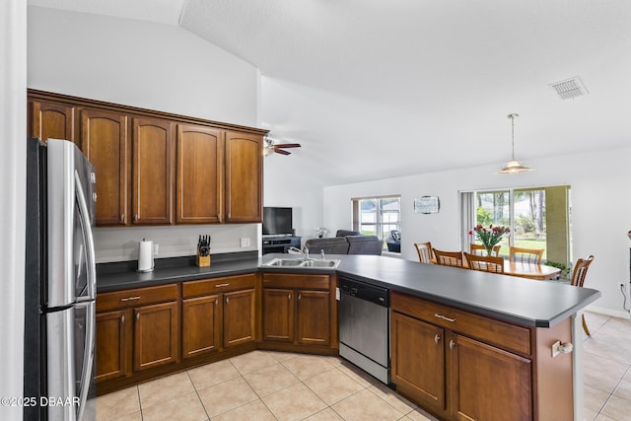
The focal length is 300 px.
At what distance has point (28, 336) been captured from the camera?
1.10 metres

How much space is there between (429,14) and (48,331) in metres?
3.26

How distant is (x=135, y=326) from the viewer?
7.97 ft

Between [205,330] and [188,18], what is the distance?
3135 mm

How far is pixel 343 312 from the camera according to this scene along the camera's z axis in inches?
110

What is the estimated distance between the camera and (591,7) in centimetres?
226

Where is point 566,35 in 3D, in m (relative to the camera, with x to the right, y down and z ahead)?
(2.12, -1.48, 2.54)

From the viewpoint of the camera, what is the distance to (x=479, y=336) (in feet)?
5.82

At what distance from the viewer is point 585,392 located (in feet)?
7.95

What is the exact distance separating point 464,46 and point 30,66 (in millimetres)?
3945

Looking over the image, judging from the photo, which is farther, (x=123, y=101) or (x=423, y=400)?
(x=123, y=101)

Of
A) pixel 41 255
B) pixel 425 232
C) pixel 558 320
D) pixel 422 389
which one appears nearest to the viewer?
pixel 41 255

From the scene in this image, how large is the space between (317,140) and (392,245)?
346cm

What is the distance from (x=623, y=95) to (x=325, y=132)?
4.00m

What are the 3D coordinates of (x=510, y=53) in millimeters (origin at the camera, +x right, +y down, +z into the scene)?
(1854, -1492, 2852)

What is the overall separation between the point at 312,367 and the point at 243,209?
1722 mm

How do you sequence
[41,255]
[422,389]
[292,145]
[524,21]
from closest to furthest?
[41,255] < [422,389] < [524,21] < [292,145]

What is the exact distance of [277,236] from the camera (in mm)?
8391

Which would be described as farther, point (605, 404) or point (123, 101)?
point (123, 101)

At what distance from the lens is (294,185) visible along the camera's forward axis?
29.6ft

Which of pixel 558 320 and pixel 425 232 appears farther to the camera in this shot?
pixel 425 232

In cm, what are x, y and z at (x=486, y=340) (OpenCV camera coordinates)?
(99, 76, 174)

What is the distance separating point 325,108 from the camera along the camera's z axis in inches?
187
